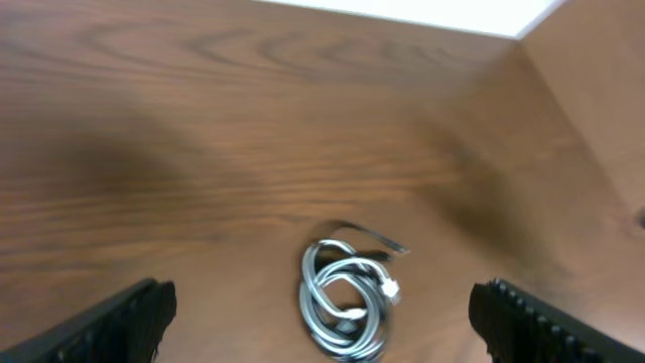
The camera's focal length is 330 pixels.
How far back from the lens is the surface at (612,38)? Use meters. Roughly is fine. Roughly 0.74 meters.
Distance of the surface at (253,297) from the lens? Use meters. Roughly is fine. I'd say 0.31 meters.
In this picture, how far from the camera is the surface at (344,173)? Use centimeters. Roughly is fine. 43 centimeters.
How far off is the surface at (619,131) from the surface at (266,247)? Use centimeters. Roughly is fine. Around 87 centimeters, point to point.
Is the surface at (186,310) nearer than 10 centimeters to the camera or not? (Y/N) N
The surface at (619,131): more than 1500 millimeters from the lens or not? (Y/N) N
